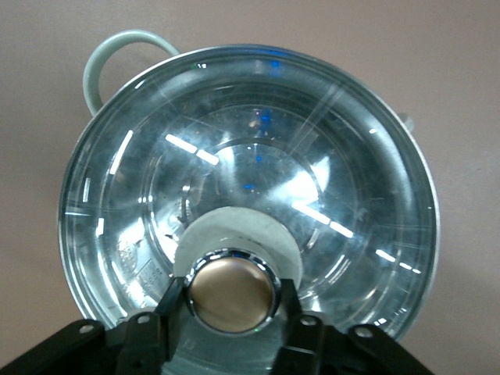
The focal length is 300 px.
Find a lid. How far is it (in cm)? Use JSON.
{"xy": [255, 150], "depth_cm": 20.7}
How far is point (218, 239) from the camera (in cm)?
15.3
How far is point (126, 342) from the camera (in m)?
0.10
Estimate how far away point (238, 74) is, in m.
0.18
